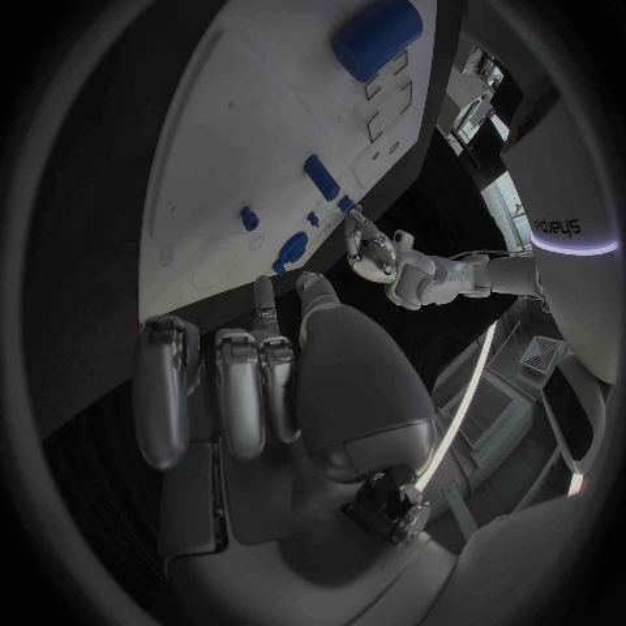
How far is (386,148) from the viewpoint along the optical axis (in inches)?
8.41

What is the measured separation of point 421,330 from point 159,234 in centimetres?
160.7

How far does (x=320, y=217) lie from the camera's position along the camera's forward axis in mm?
297

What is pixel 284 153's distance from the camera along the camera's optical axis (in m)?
0.115

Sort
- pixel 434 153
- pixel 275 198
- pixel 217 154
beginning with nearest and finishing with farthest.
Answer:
pixel 217 154 → pixel 275 198 → pixel 434 153

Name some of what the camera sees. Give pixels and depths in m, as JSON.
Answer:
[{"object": "small blue peg", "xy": [313, 219], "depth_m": 0.261}]

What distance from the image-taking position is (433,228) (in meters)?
1.272

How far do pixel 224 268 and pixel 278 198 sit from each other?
10.2cm

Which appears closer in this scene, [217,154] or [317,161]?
[217,154]

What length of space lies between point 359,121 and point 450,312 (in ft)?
5.173

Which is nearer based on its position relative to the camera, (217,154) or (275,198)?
(217,154)

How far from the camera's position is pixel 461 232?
1.159 m

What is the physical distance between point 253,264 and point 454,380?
3103 millimetres

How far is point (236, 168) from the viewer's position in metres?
0.098

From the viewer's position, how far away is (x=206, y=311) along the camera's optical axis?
0.875 feet

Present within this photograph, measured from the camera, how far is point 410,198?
4.201 ft

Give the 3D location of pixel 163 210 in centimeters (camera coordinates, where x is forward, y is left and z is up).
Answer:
(7.8, 8.8, 5.0)

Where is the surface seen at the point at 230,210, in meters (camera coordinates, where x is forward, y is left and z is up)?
(0.124, 0.063, 0.066)
